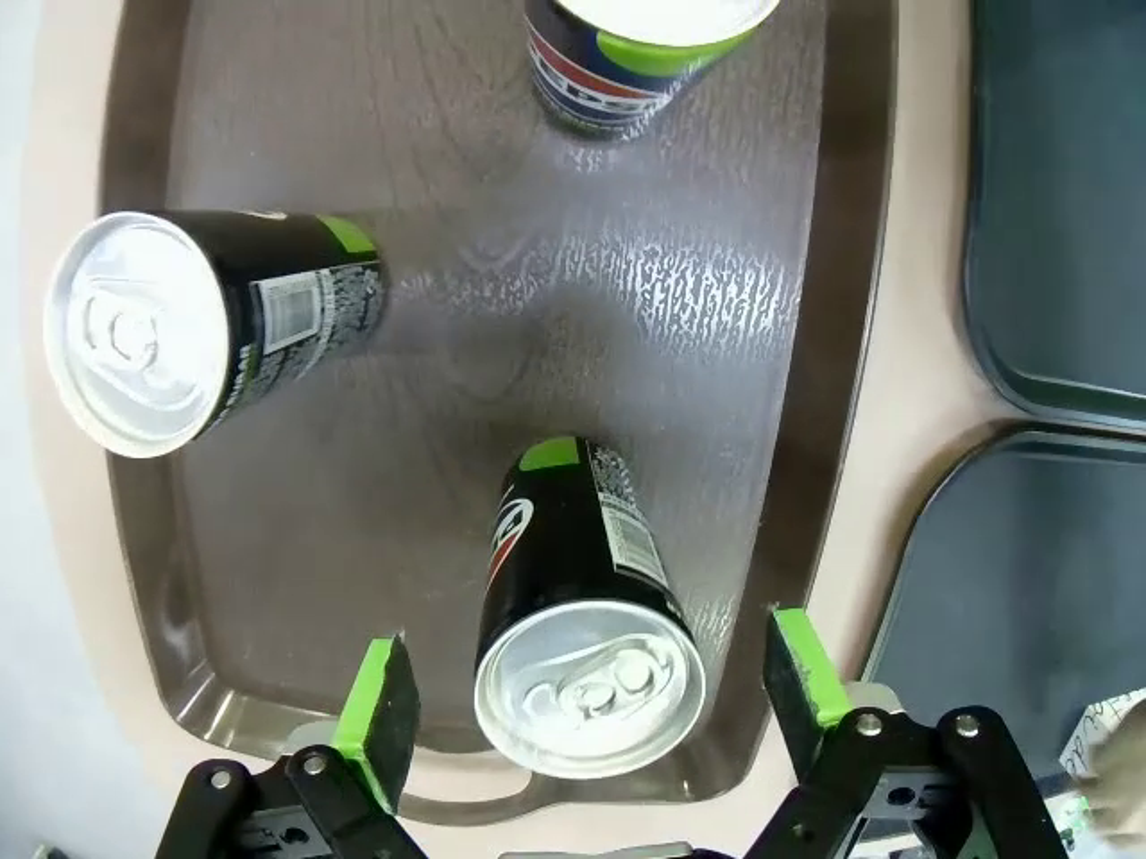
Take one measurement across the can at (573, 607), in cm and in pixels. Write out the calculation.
Actual size: about 4.5 cm
Endpoints: (484, 607), (679, 607)
Size in the image = 679 - 484 = 195 px
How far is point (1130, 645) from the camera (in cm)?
30.7
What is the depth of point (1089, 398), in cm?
24.3
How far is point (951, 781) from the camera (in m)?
0.080
